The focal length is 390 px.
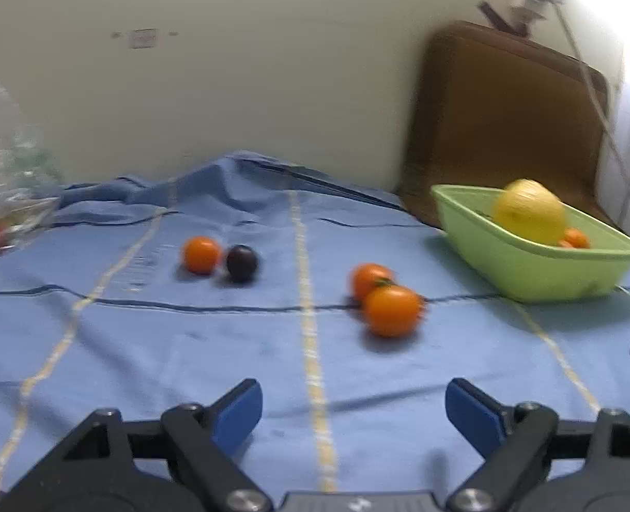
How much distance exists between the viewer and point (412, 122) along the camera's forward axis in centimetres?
48.4

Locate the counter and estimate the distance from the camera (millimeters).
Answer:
(92, 354), 193 millimeters

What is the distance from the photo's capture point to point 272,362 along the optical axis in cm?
20.0

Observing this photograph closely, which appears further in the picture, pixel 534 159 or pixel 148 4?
pixel 534 159

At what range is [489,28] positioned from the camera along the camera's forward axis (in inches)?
16.71

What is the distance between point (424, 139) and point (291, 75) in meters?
0.194

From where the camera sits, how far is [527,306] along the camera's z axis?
261 millimetres

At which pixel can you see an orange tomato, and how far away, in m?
[393,310], 0.213 m

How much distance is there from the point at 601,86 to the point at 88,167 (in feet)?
2.618

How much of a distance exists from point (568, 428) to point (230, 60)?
484 mm

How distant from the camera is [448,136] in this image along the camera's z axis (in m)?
0.484

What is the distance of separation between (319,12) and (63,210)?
1.285 ft

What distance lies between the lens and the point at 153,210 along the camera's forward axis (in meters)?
0.405

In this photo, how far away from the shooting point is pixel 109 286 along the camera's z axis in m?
0.261

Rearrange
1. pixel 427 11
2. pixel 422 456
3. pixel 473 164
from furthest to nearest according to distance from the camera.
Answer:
pixel 473 164 → pixel 427 11 → pixel 422 456

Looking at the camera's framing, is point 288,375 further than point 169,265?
No

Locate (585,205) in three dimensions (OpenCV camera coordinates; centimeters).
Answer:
(45.1, -9.8, 53.1)

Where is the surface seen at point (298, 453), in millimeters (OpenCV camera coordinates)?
(-9, 82, 146)

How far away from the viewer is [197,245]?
280 millimetres
